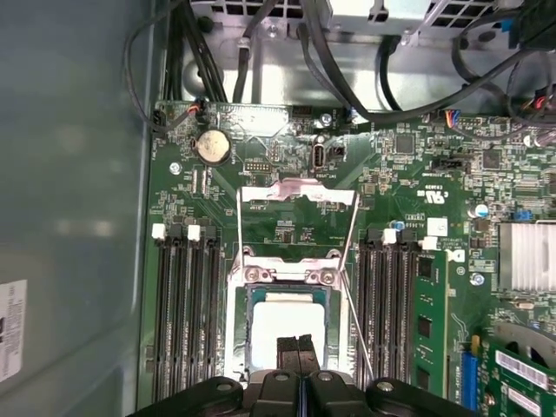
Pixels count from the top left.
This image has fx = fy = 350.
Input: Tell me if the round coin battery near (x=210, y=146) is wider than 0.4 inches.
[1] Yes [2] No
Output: 1
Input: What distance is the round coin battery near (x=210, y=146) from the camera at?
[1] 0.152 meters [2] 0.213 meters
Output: 2
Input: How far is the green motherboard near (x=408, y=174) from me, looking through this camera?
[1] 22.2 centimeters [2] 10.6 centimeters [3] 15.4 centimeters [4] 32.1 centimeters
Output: 1
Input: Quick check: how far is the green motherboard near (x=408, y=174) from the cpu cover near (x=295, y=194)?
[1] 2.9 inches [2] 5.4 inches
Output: 1
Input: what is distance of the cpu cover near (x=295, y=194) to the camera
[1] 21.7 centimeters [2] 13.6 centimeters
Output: 1
